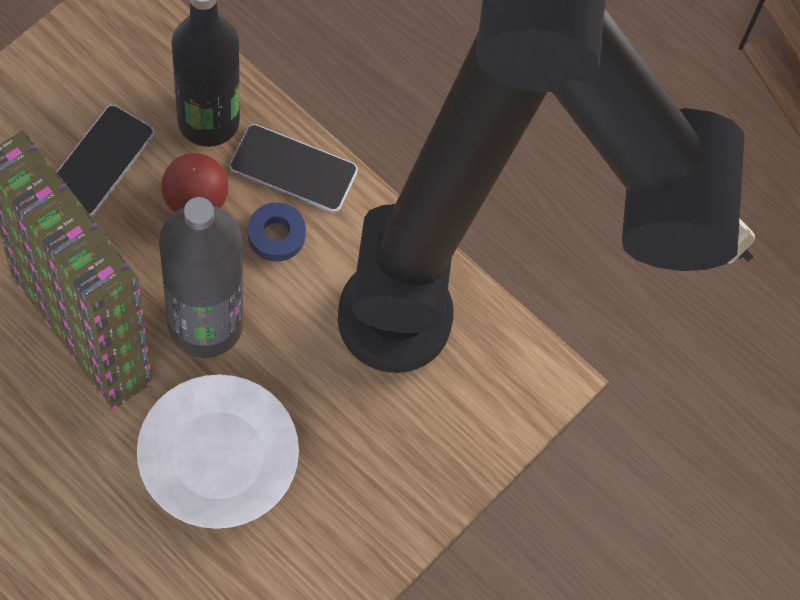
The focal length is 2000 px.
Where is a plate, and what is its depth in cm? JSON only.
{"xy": [217, 451], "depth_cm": 227.3}
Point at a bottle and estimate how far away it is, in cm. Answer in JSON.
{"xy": [206, 75], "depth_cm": 225.8}
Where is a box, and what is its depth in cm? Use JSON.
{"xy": [72, 273], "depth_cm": 200.7}
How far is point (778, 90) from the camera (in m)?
3.52
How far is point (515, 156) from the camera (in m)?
3.45
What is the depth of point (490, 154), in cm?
185.0
